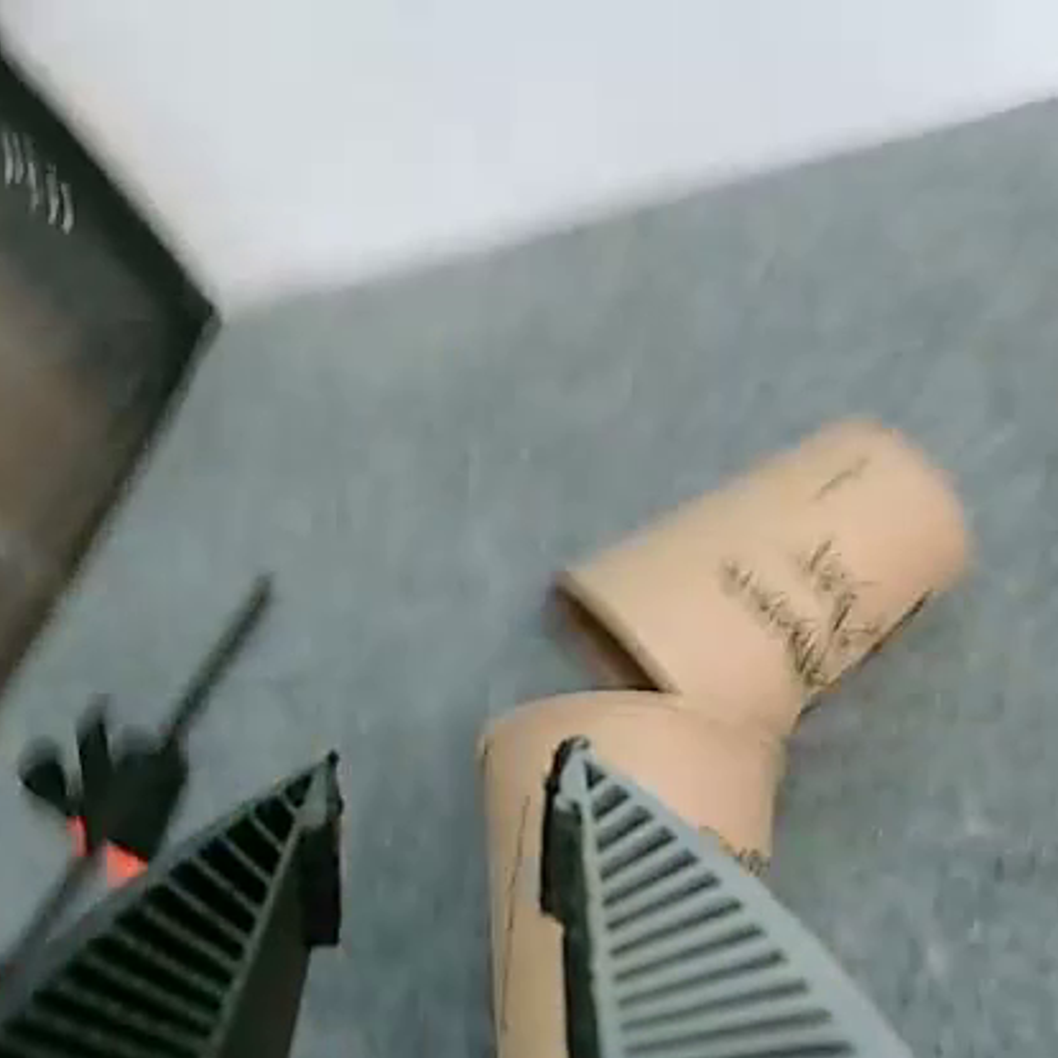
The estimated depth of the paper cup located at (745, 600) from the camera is 27cm.
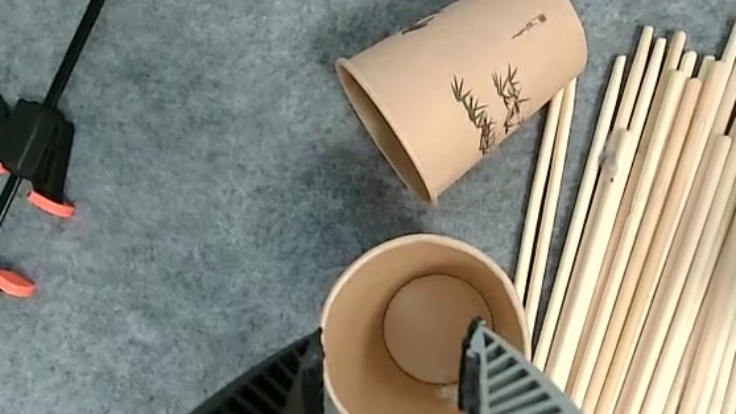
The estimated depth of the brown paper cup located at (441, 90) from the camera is 23cm.
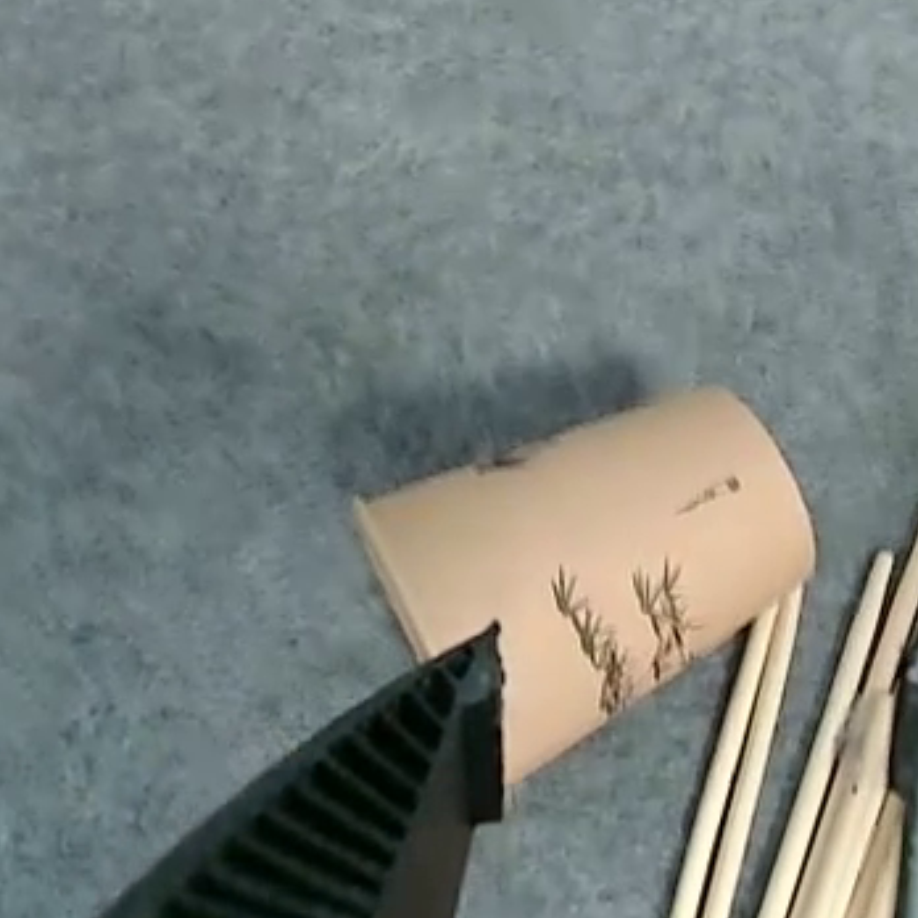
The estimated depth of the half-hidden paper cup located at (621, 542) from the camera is 24cm.
